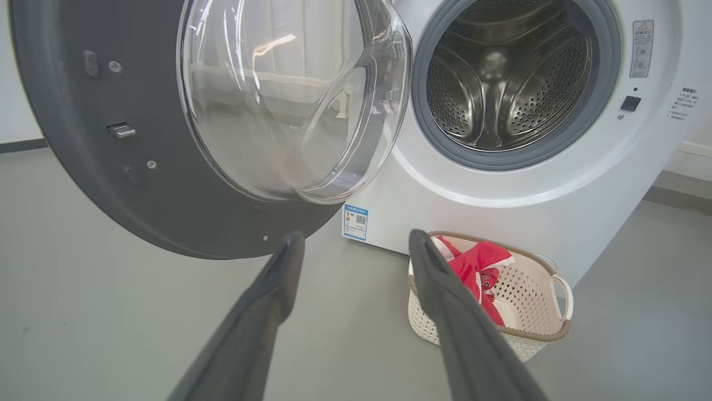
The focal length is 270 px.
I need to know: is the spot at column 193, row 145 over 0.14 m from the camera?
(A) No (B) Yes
B
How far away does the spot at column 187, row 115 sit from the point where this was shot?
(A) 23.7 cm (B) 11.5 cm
A
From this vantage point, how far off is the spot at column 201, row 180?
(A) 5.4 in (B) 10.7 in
B
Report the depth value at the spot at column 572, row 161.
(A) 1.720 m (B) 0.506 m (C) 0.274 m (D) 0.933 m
B
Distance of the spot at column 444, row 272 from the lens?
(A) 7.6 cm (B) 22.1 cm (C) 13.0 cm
A
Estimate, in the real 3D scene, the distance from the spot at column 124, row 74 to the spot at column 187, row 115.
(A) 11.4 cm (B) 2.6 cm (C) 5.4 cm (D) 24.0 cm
C
